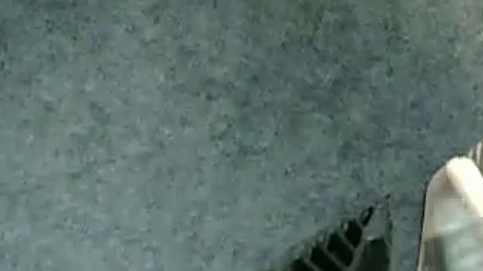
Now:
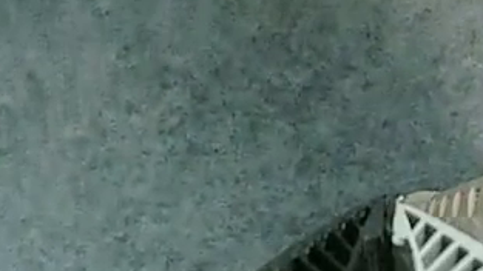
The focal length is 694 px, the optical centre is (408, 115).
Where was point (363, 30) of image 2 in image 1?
[381, 22]
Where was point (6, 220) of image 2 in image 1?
[90, 233]
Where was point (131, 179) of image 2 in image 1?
[192, 183]
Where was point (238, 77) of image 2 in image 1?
[274, 80]
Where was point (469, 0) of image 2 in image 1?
out of view
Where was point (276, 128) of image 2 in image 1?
[315, 120]
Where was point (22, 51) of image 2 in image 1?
[83, 85]
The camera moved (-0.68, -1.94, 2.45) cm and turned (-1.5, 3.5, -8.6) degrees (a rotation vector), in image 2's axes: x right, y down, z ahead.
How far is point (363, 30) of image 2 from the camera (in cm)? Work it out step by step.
In image 1: (381, 22)
Lens distortion: small
Without the rotation = (381, 22) rotated by (1.5, -3.5, 8.6) degrees = (354, -3)
Shift in y = -3 - 30 = -33 px
Pixels from centre = -3 - 115 = -118 px
Depth = (focal length * move down - pixels from centre * move ahead) / shift = (694 * (-1.94) - (-118) * 2.45) / (-33) = (-1346.36 - (-289.1)) / (-33) = -1057.26 / (-33) = 32.0 cm
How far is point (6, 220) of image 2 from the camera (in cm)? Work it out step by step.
In image 1: (90, 233)
Lens distortion: small
Without the rotation = (90, 233) rotated by (1.5, -3.5, 8.6) degrees = (25, 164)
Shift in y = 164 - 220 = -56 px
Pixels from centre = 164 - 115 = 49 px
Depth = (focal length * move down - pixels from centre * move ahead) / shift = (694 * (-1.94) - 49 * 2.45) / (-56) = (-1346.36 - 120.05) / (-56) = -1466.41 / (-56) = 26.2 cm
